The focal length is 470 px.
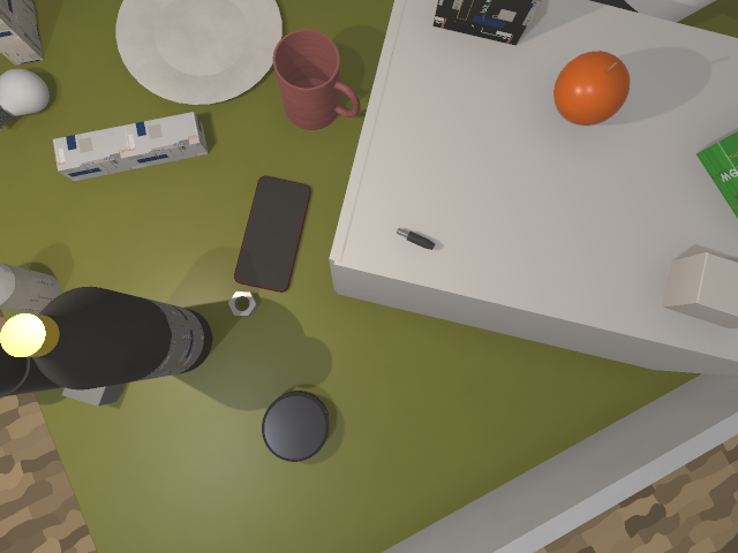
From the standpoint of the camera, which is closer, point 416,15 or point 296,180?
point 416,15

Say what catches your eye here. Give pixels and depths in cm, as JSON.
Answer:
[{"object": "box", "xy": [129, 146], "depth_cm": 62.3}, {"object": "bottle", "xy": [108, 339], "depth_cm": 37.7}, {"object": "nut", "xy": [235, 301], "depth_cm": 62.8}, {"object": "phone", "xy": [272, 234], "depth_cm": 64.8}]

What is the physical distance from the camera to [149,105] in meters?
0.675

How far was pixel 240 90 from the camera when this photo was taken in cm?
67.1

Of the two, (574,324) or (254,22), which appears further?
(254,22)

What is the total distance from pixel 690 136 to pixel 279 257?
488 mm

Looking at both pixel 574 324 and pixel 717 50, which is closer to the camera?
pixel 574 324

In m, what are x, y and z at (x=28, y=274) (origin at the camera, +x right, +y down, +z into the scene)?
(-0.418, -0.002, 0.571)

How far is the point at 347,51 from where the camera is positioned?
705mm

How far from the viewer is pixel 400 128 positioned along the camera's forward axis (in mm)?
436

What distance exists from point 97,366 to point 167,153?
0.361m

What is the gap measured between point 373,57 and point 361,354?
1.460 ft

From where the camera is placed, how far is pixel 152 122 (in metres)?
0.629

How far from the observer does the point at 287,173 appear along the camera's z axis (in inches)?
26.42

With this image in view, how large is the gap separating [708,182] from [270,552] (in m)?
0.650

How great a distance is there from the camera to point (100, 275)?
635 millimetres

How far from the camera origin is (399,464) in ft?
2.035

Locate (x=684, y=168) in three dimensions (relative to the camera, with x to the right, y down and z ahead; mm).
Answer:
(302, -103, 446)
